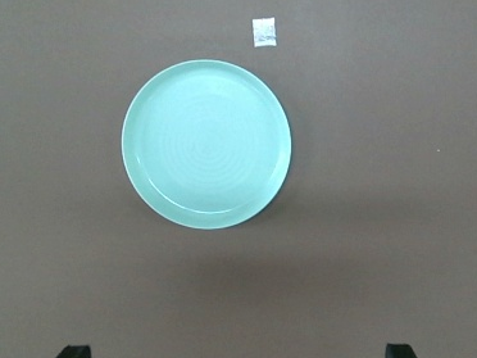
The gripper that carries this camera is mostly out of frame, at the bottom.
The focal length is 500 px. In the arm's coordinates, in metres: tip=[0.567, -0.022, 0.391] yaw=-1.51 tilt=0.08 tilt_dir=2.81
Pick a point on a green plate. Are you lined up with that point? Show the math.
Green plate: pixel (205, 134)
Going straight down, the gripper lands at: (272, 167)
Offset right in the image ~ -0.073 m
Offset up in the image ~ 0.037 m
Image right, in the arm's axes = (cos(yaw), sin(yaw)) = (cos(-1.51), sin(-1.51)) = (0.061, -0.998)
Image up, in the arm's axes = (-sin(yaw), cos(yaw)) = (0.998, 0.061)
Move = offset right * image right + offset up * image up = -0.073 * (0.061, -0.998) + 0.037 * (0.998, 0.061) = (0.032, 0.075) m
Goal = tip + move = (0.567, -0.022) + (0.032, 0.075) = (0.599, 0.053) m
Distance to move = sqrt(0.032**2 + 0.075**2) = 0.082 m
Lined up (within 0.02 m)? 0.082 >= 0.02, so no
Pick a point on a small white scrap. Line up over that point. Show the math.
Small white scrap: pixel (264, 25)
Going straight down, the gripper lands at: (272, 167)
Offset right in the image ~ -0.006 m
Offset up in the image ~ 0.154 m
Image right, in the arm's axes = (cos(yaw), sin(yaw)) = (cos(-1.51), sin(-1.51)) = (0.061, -0.998)
Image up, in the arm's axes = (-sin(yaw), cos(yaw)) = (0.998, 0.061)
Move = offset right * image right + offset up * image up = -0.006 * (0.061, -0.998) + 0.154 * (0.998, 0.061) = (0.153, 0.015) m
Goal = tip + move = (0.567, -0.022) + (0.153, 0.015) = (0.720, -0.007) m
Distance to move = sqrt(0.153**2 + 0.015**2) = 0.154 m
Already lined up (within 0.02 m)? 0.154 >= 0.02, so no
